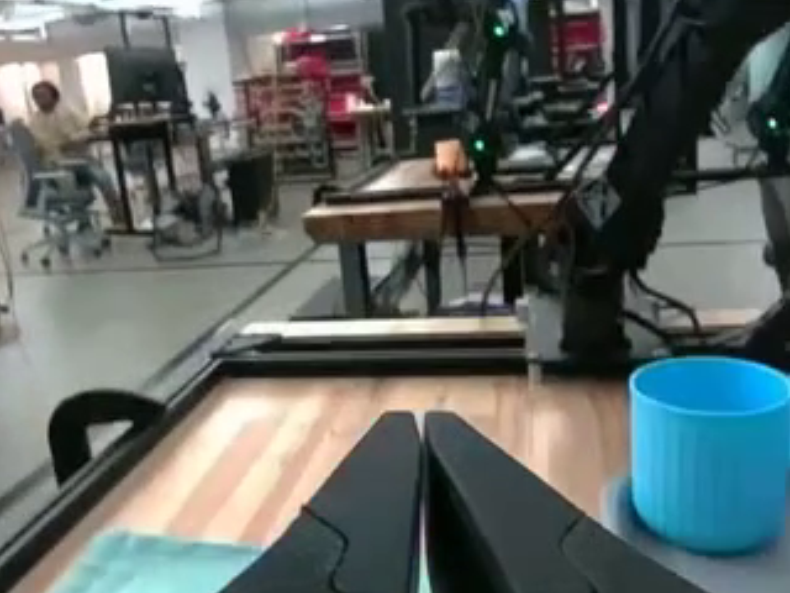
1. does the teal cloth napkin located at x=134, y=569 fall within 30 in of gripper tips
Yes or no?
Yes.
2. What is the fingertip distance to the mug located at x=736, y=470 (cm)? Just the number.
40.4
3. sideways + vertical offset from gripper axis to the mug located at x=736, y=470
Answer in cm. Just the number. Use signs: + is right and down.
(20.4, 18.1)
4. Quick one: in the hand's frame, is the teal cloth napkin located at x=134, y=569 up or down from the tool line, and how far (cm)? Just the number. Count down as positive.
26.2
